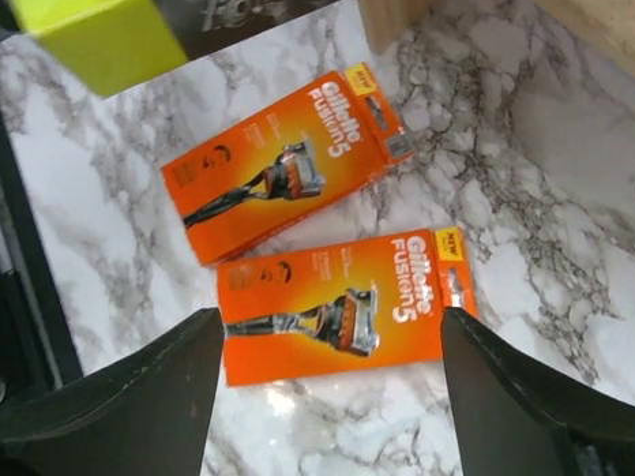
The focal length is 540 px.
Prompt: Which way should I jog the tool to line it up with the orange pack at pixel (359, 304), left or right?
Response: right

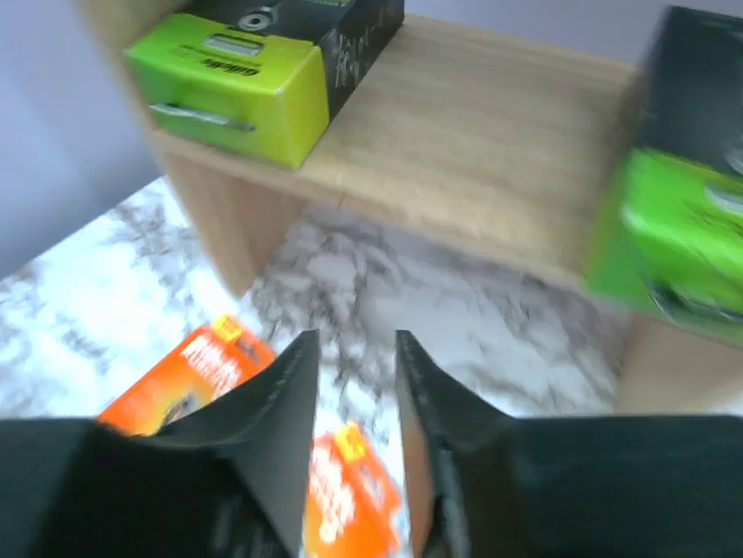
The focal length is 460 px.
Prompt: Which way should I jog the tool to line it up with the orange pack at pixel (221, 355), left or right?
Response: left

